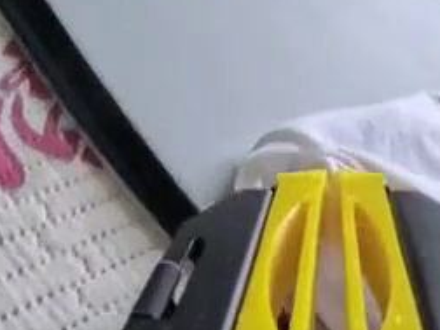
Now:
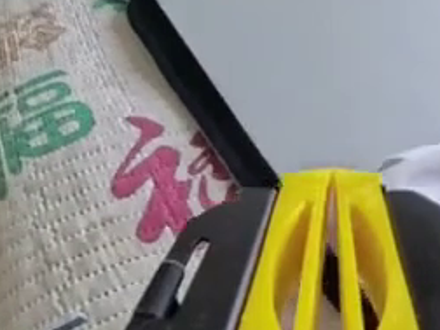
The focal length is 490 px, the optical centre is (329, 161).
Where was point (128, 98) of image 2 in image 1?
out of view
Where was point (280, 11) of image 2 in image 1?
out of view
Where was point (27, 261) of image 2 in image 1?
out of view
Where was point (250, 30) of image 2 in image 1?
out of view
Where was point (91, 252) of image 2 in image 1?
out of view
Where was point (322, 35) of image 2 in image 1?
out of view
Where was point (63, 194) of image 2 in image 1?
out of view
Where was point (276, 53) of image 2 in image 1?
out of view
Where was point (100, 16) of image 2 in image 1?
out of view
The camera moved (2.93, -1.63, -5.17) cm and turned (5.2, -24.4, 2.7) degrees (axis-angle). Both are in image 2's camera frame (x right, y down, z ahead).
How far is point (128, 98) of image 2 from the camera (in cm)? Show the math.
In image 1: out of view, so can't triangulate
Estimated depth: about 36.5 cm
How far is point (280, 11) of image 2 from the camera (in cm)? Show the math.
In image 1: out of view, so can't triangulate
Estimated depth: about 45.5 cm
